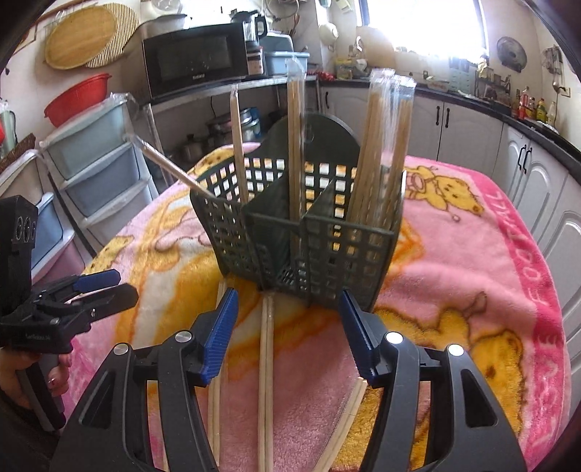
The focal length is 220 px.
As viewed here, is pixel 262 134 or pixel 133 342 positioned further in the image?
pixel 262 134

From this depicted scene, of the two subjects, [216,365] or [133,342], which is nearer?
[216,365]

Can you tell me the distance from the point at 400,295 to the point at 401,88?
0.196 metres

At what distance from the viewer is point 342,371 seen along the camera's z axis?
0.159m

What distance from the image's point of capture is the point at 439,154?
1.094 metres

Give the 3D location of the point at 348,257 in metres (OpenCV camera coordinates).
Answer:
(0.042, 0.013, 0.152)

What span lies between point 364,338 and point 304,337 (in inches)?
4.78

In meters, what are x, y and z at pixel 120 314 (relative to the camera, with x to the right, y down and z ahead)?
(-0.220, 0.099, 0.217)

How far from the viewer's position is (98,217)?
0.557 meters

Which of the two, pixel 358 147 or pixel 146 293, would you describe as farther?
pixel 146 293

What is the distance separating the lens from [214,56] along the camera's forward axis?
586 millimetres

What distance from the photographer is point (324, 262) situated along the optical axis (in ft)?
0.547

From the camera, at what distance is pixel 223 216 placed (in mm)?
191

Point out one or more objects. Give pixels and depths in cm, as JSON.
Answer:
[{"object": "dark green perforated utensil holder", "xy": [309, 236], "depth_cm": 15.5}, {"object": "microwave", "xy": [196, 61], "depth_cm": 56.4}]

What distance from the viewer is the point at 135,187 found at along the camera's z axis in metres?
0.655

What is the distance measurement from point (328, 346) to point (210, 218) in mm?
159

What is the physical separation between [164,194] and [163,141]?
73.0cm

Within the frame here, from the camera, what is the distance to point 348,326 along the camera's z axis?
0.097m
